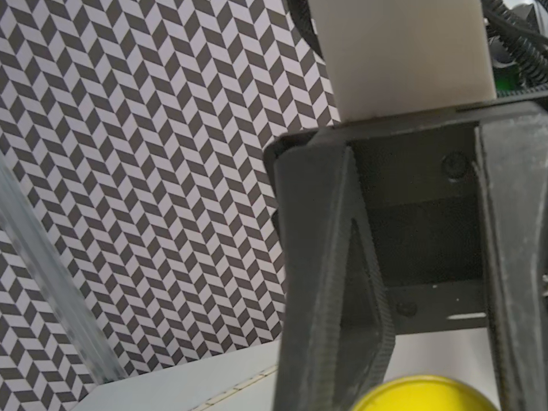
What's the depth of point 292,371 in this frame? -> 2.8 inches
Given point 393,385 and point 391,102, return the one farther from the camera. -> point 391,102
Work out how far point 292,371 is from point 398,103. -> 3.2 inches
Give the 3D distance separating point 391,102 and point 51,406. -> 30.8 inches
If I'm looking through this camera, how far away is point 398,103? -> 4.6 inches
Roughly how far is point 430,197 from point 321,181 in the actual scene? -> 1.3 inches
